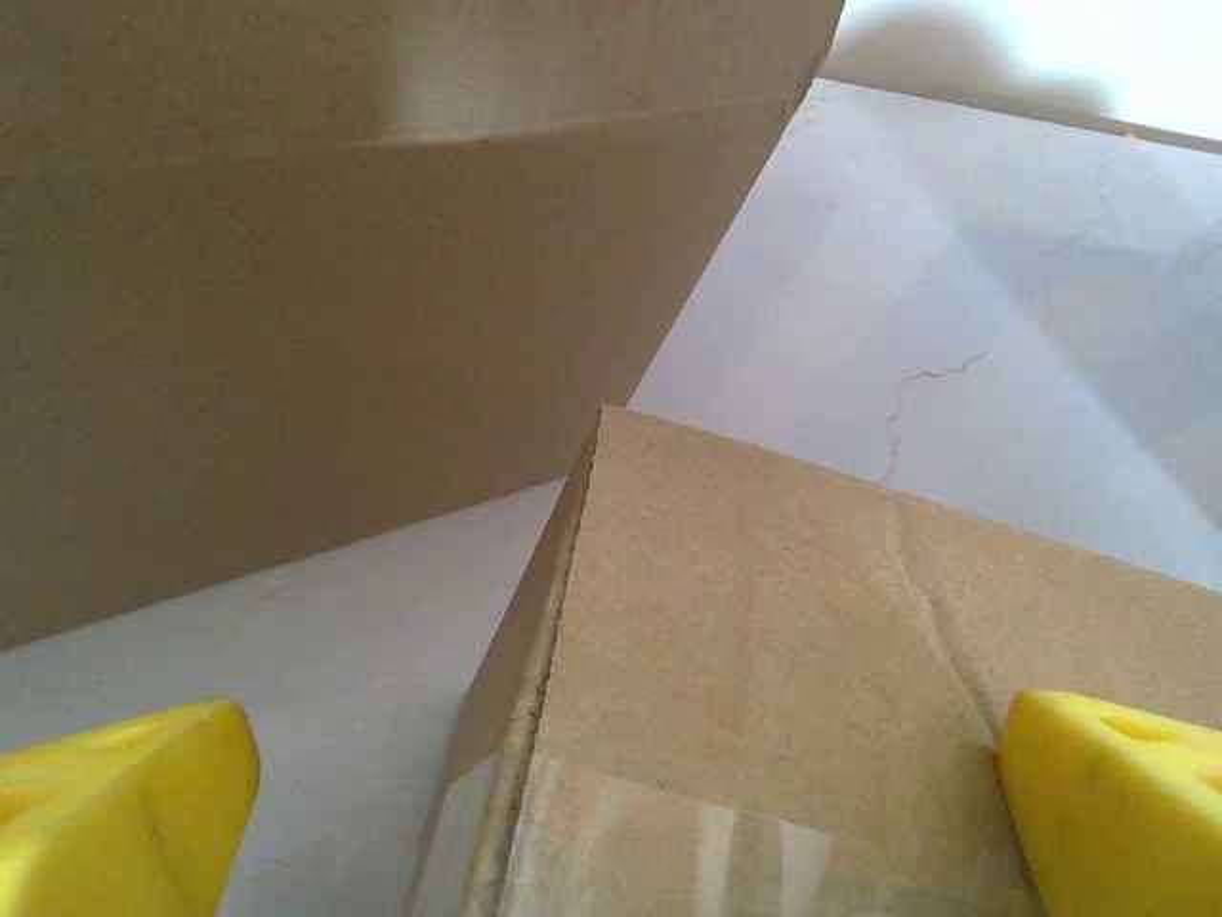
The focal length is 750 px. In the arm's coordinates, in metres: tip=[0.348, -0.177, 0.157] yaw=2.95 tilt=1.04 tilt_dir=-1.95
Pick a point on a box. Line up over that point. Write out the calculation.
Box: at (753, 669)
Where the gripper would land: (624, 737)
Gap right in the picture ≈ 0.009 m
Gap up in the picture ≈ 0.004 m
Picture right, in the arm's axes = (cos(yaw), sin(yaw)) = (cos(2.95), sin(2.95)) = (-0.982, 0.190)
Picture up, in the arm's axes = (-sin(yaw), cos(yaw)) = (-0.190, -0.982)
Move = gap right × picture right + gap up × picture up = 0.009 × (-0.982, 0.190) + 0.004 × (-0.190, -0.982) = (-0.010, -0.002) m
Goal = tip + move = (0.348, -0.177) + (-0.010, -0.002) = (0.338, -0.179) m
Length of the move = √((-0.010)² + (-0.002)²) = 0.010 m
Lined up to begin with (within 0.02 m)? 0.010 < 0.02, so yes
